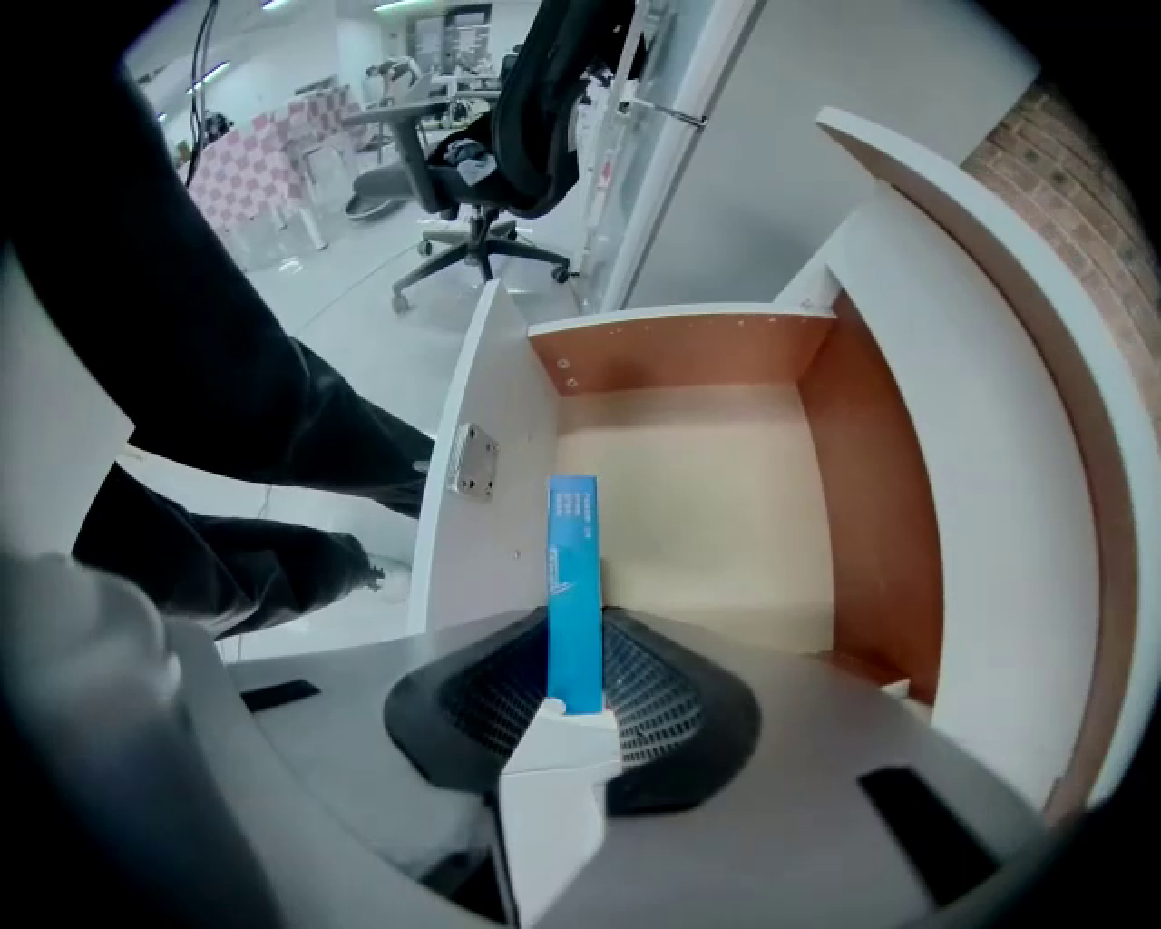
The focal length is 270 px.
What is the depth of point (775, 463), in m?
0.228
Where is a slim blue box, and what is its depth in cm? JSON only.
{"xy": [570, 679], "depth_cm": 9.1}
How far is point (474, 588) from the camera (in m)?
0.140
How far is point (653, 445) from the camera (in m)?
0.258
